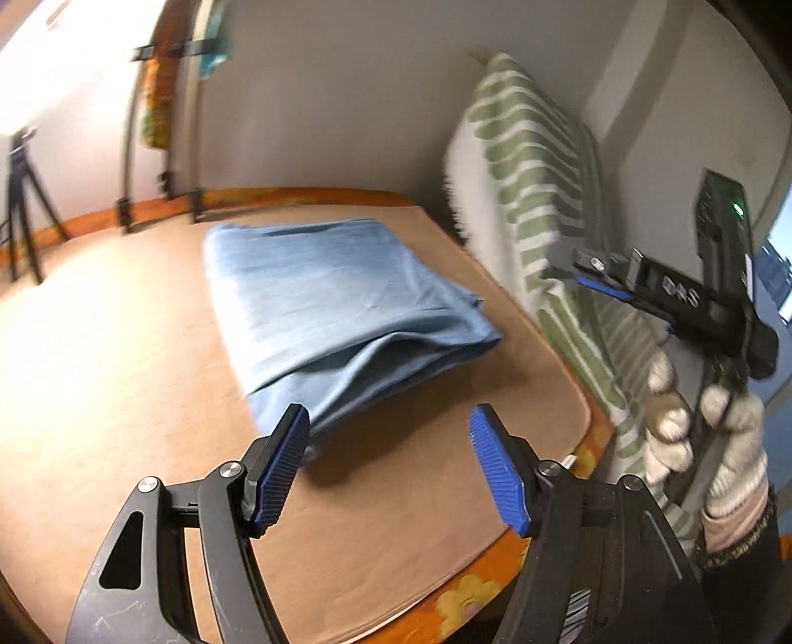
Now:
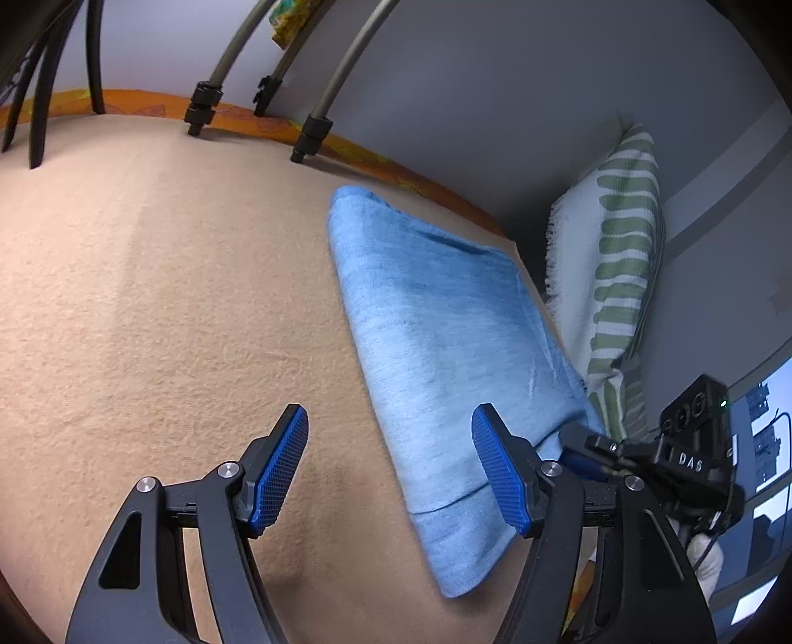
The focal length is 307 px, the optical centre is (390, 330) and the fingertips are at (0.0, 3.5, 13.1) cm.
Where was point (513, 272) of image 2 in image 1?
[373, 230]
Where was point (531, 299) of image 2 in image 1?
[402, 245]
